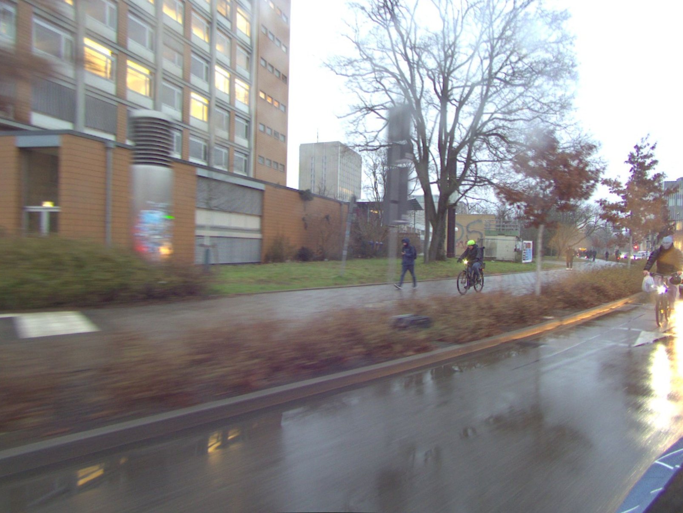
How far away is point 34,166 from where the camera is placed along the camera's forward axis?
16.1 m

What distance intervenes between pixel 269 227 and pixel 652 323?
67.5 ft

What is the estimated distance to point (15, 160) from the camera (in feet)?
50.6

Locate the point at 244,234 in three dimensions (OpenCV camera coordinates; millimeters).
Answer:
(-5614, -1220, 24315)

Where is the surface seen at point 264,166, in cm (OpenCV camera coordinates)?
(-902, -1002, 4897)

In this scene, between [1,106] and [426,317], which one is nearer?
[1,106]

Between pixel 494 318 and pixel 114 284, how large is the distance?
7686mm

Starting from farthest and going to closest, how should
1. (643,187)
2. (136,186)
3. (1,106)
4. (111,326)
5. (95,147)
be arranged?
(643,187) → (95,147) → (136,186) → (111,326) → (1,106)

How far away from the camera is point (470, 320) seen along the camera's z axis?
7.72 m

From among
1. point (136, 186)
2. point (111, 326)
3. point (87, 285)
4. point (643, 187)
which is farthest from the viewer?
point (643, 187)

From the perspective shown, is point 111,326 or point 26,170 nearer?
point 111,326

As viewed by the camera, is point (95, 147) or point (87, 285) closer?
point (87, 285)

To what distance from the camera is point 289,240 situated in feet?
93.8

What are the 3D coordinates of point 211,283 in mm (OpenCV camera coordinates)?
(-3673, 741, 11898)

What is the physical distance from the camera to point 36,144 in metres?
15.1

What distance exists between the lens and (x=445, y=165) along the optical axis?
78.6 feet

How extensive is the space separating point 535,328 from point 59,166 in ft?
52.2

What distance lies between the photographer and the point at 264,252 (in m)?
26.0

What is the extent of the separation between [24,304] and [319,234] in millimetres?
23405

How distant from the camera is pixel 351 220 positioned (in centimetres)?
1510

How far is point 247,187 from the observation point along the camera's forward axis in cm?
2452

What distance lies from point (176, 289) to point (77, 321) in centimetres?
272

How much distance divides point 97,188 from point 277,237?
1239cm
